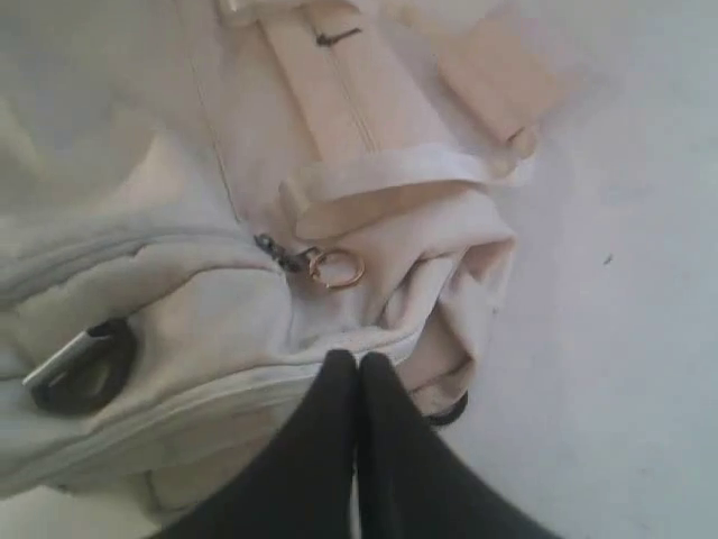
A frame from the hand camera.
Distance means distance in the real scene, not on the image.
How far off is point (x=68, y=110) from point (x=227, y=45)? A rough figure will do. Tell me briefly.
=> Estimated: 13cm.
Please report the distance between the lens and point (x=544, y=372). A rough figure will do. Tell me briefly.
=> Estimated at 32cm.
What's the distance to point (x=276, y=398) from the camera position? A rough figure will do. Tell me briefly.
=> That's 22cm.
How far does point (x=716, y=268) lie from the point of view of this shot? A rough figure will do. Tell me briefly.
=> That's 31cm.
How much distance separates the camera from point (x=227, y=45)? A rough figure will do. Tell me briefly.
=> Its depth is about 43cm.
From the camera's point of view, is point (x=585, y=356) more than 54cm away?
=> no
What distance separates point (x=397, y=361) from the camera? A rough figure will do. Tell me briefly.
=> 24cm, roughly.
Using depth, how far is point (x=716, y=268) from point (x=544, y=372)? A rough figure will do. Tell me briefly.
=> They're about 11cm apart.
